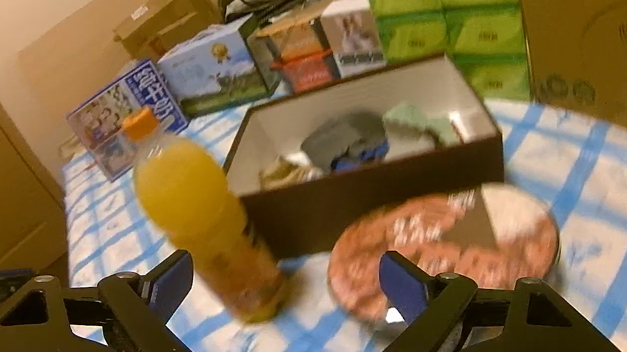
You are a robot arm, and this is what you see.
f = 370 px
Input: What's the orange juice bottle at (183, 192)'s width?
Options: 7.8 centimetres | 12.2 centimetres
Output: 7.8 centimetres
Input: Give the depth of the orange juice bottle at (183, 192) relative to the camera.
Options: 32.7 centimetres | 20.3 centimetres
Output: 32.7 centimetres
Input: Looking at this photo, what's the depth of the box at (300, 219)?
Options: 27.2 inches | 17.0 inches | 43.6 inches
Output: 17.0 inches
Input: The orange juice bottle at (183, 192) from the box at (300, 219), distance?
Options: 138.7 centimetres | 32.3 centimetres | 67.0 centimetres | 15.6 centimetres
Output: 15.6 centimetres
